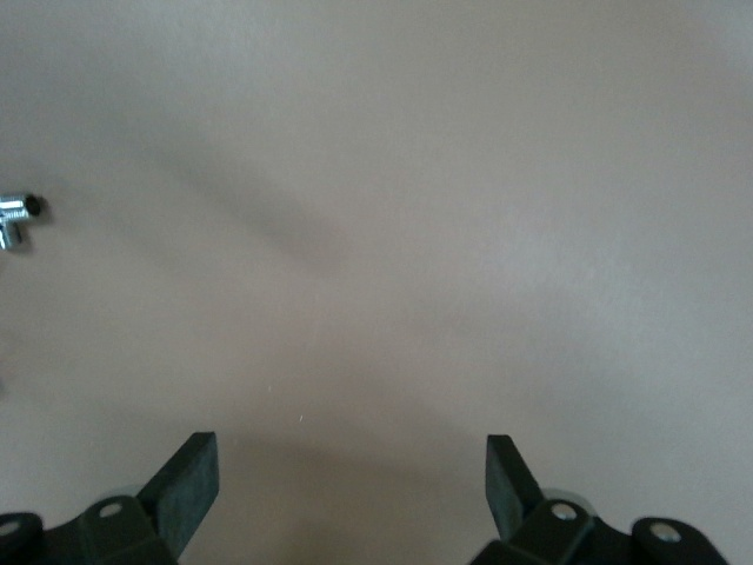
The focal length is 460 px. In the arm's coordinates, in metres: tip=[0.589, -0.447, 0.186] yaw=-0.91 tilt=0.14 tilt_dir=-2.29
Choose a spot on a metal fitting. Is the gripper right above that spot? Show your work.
Metal fitting: pixel (19, 208)
Spot straight below the gripper: (360, 313)
Gap right in the picture ≈ -0.232 m
Gap up in the picture ≈ 0.086 m
Picture right, in the arm's axes = (cos(yaw), sin(yaw)) = (cos(-0.91), sin(-0.91)) = (0.614, -0.790)
Picture up, in the arm's axes = (-sin(yaw), cos(yaw)) = (0.790, 0.614)
Move = gap right · picture right + gap up · picture up = -0.232 · (0.614, -0.790) + 0.086 · (0.790, 0.614) = (-0.075, 0.236) m
Goal = tip + move = (0.589, -0.447) + (-0.075, 0.236) = (0.514, -0.211) m
Distance to move = √((-0.075)² + 0.236²) = 0.248 m
Lined up (within 0.02 m)? 0.248 ≥ 0.02, so no
